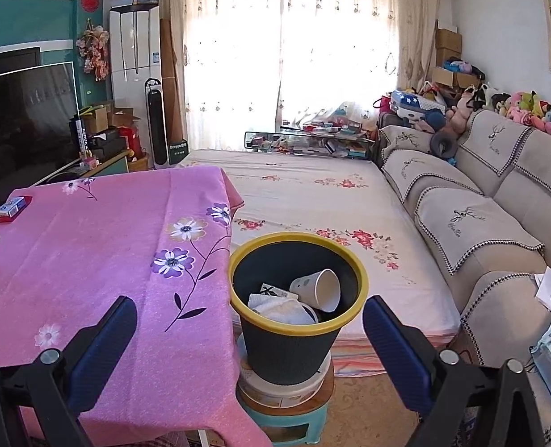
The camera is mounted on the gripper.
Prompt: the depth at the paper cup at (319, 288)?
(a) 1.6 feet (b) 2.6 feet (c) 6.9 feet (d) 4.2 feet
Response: a

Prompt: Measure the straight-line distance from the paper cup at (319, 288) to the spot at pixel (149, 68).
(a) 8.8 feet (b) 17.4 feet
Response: a

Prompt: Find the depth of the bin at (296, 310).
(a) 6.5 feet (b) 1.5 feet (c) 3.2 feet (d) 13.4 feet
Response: b

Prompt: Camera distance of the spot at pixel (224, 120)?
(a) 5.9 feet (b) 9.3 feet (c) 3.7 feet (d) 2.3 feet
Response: b

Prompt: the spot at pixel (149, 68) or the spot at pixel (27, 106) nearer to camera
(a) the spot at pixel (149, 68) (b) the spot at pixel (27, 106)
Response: b

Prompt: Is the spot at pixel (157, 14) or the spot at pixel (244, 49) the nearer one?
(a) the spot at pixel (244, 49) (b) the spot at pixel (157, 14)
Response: b

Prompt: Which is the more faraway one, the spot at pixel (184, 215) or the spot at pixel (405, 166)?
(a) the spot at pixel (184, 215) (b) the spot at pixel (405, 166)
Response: b

